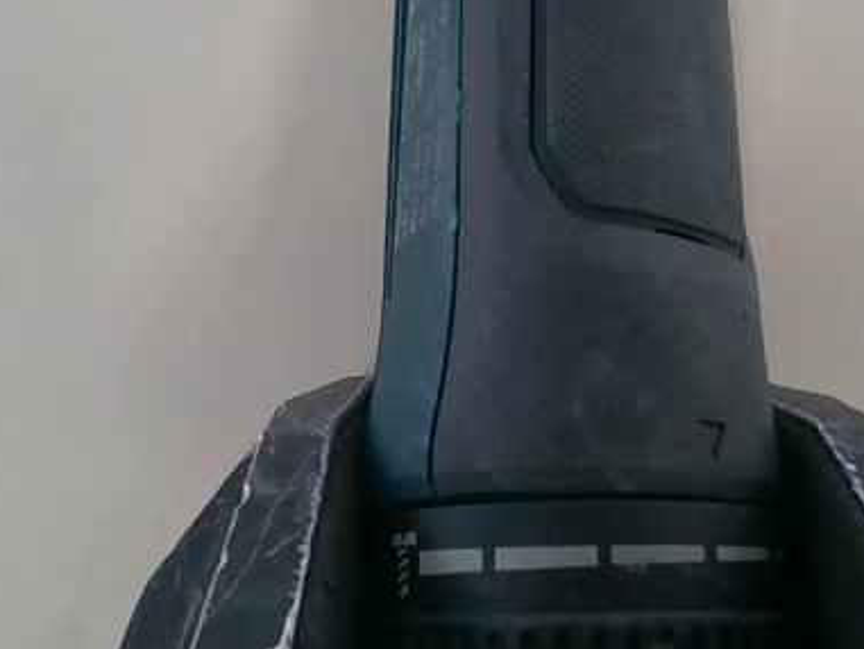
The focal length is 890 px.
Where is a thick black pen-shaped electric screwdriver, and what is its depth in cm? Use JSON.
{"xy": [586, 643], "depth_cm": 6.9}
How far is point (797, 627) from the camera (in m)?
0.076
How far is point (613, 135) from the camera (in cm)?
8.1
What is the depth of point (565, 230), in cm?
7.8
